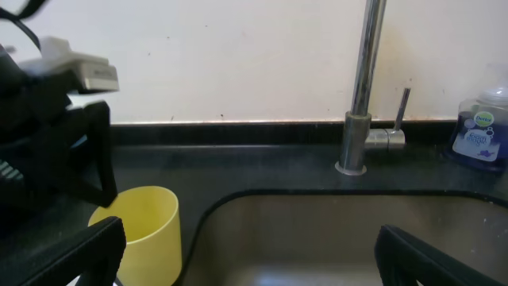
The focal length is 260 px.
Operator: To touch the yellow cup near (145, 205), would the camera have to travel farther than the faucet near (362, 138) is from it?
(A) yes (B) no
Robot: (B) no
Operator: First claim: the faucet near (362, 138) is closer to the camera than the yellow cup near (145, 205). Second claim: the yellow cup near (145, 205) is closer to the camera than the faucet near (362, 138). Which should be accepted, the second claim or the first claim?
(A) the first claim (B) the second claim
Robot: (B) the second claim
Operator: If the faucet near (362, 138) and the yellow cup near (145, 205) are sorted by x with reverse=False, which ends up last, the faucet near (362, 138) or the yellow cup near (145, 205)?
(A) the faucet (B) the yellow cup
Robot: (A) the faucet
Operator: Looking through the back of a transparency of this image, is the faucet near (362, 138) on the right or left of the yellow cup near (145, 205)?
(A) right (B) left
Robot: (B) left
